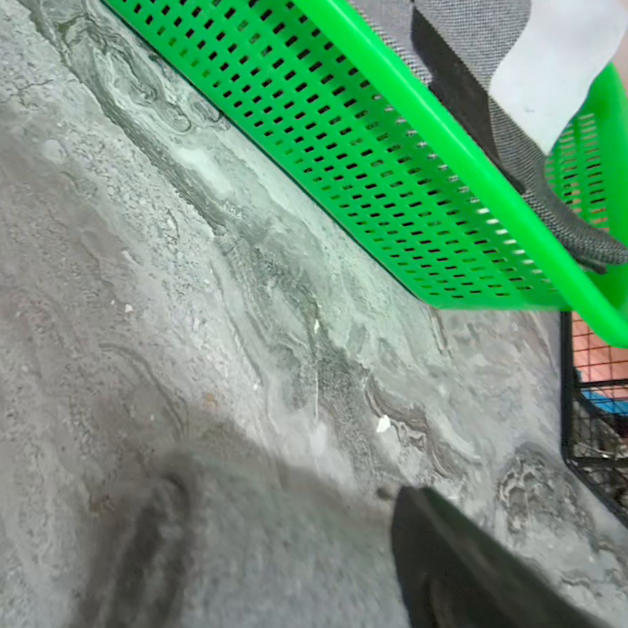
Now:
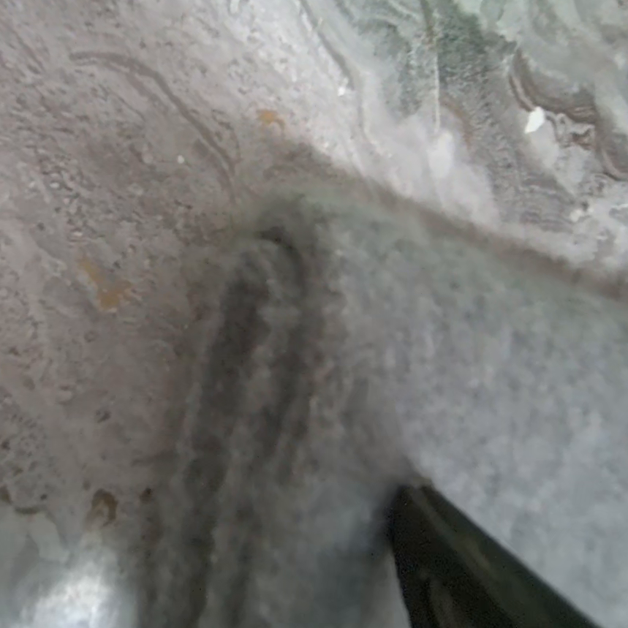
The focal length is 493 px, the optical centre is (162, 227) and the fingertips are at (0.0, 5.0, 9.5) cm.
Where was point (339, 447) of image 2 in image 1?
[200, 625]
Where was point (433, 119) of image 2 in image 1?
[314, 414]
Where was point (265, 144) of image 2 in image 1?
[204, 414]
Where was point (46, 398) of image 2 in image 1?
[43, 572]
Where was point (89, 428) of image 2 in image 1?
[65, 601]
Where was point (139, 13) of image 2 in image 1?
[141, 324]
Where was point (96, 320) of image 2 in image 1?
[84, 520]
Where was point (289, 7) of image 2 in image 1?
[228, 331]
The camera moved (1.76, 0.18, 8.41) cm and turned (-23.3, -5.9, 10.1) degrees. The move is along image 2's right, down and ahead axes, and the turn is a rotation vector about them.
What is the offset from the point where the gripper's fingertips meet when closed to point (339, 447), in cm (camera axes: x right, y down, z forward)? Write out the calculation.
Match in image 1: (200, 625)
Lens distortion: small, but non-square pixels can throw off triangulation
Estimated depth ≈ 9.4 cm
Right of the camera ≈ 3.4 cm
Down from the camera ≈ 4.0 cm
Offset = (right, down, depth) − fingertips = (3.4, 4.0, 9.4) − (0.0, 5.0, 9.5) = (3.4, -1.0, -0.1) cm
Between the fingers? maybe
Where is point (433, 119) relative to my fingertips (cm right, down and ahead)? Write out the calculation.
Match in image 1: (314, 414)
Lens distortion: small
With the camera's turn undone = (314, 414) rotated by (23.3, 5.9, -10.1) degrees = (374, 176)
Disparity in x = 374 − 433 = -59 px
Pixels from centre = 374 − 162 = 212 px
Depth = (focal length × move right − pixels from centre × move ahead) ÷ disparity = (493 × 1.76 − 212 × 8.41) ÷ (-59) = (867.68 − 1782.92) ÷ (-59) = -915.24 ÷ (-59) = 15.5 cm
Right of the camera ≈ 8.6 cm
Down from the camera ≈ -3.2 cm
Offset = (right, down, depth) − fingertips = (8.6, -3.2, 15.5) − (0.0, 5.0, 9.5) = (8.6, -8.2, 6.0) cm
Between the fingers? no
